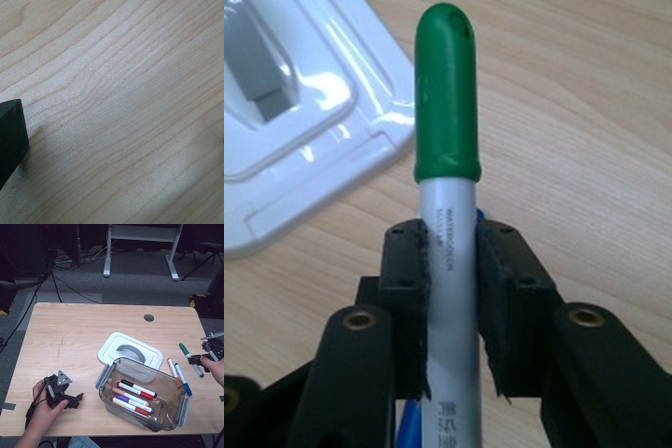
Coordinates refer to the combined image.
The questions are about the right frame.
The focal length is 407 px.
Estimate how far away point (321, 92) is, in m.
0.242
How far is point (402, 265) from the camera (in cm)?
8.2
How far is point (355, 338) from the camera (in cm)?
6.6
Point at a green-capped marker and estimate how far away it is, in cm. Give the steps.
Position in the image: (447, 92)
Edge pixels: (414, 92), (474, 90)
Apparent size = √((474 - 414)² + (92 - 90)²) = 60 px
True size ≈ 1.6 cm
Depth = focal length × true size / apparent size = 407 × 1.6 / 60 = 10.9 cm
